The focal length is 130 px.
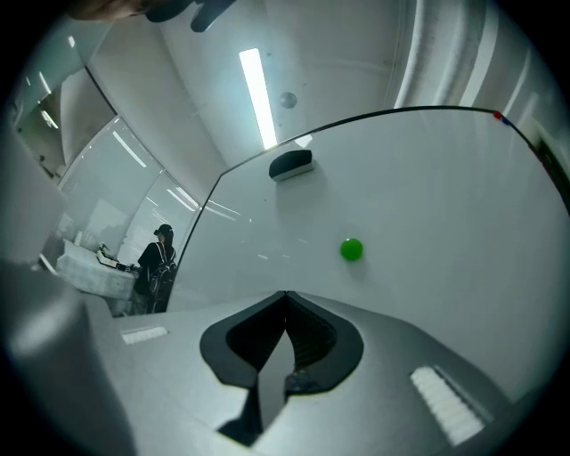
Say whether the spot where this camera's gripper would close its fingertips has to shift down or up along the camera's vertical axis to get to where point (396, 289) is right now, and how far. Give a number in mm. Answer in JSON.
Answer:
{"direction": "down", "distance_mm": 23}

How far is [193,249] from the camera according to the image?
0.432m

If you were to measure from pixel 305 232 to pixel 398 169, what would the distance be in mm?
201

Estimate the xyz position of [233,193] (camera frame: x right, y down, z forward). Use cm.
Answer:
(-18.9, -11.2, 45.1)

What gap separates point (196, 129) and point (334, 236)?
290.3 cm

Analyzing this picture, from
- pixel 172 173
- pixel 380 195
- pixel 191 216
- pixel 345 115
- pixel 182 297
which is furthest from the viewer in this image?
pixel 191 216

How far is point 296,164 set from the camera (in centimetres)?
29.2

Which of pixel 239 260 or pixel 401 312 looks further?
pixel 239 260

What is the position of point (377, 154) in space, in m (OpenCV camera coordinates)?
(0.179, -0.141, 0.220)

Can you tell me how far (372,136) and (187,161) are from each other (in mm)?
2727

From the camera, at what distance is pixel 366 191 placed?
20.1 centimetres

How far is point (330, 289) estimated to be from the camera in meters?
0.165

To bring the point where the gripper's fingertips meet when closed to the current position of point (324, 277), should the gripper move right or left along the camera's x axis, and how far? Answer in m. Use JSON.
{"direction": "right", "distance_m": 0.059}

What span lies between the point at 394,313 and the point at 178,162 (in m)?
2.827

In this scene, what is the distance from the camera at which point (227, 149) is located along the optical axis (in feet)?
7.367

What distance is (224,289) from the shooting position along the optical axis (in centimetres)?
26.3

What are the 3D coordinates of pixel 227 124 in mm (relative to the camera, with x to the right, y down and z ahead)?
(-972, -1653, 1789)

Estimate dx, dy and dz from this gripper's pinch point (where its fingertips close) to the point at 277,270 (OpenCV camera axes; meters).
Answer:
(-0.009, 0.023, 0.114)

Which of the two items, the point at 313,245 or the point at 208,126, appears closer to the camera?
the point at 313,245

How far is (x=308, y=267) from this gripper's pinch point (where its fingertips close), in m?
0.098

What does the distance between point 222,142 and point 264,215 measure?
262.6 cm

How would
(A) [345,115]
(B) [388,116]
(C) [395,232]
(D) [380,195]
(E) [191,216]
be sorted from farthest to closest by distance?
(E) [191,216] > (A) [345,115] > (B) [388,116] > (D) [380,195] > (C) [395,232]

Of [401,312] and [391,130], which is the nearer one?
[401,312]

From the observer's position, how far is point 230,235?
0.342 metres

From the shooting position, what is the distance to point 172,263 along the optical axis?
3.985ft

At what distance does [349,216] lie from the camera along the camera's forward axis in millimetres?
199

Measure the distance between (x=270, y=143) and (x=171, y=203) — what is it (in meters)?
1.914
